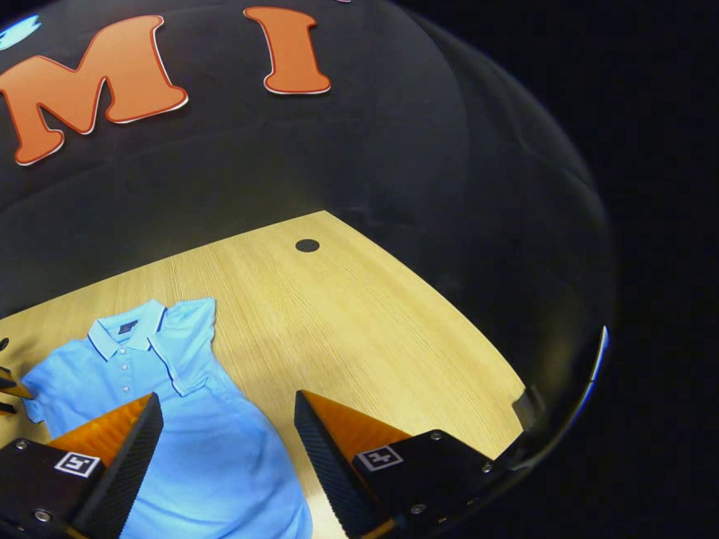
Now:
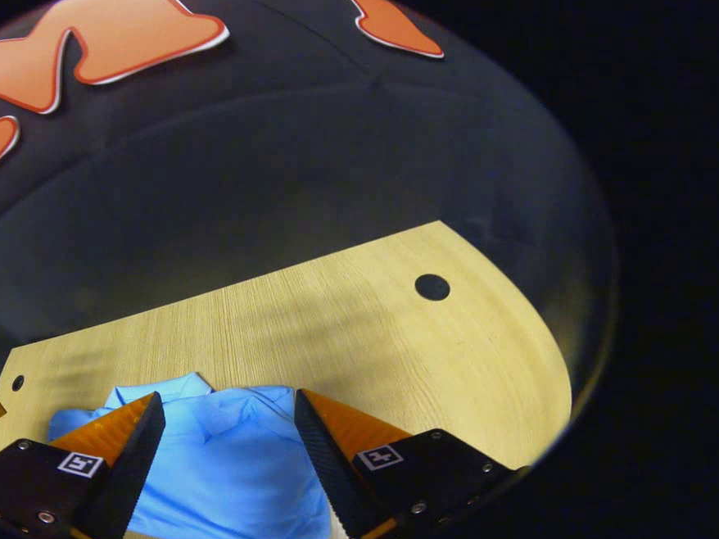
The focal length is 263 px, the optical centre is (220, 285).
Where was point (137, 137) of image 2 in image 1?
[131, 157]
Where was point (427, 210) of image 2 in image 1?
[312, 204]
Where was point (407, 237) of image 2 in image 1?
[296, 222]
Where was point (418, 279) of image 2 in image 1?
[299, 243]
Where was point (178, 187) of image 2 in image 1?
[149, 187]
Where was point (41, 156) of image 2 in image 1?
[71, 160]
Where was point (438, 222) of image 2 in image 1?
[323, 211]
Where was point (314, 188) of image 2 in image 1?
[227, 190]
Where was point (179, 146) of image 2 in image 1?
[153, 164]
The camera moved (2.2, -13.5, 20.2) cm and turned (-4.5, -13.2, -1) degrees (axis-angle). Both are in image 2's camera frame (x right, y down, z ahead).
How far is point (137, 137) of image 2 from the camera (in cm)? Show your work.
Match in image 1: (131, 157)
Lens distortion: too large to triangulate
Estimated depth ≈ 21.9 cm
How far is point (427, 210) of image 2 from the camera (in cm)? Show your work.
Match in image 1: (312, 204)
Lens distortion: too large to triangulate
Estimated depth ≈ 33.0 cm
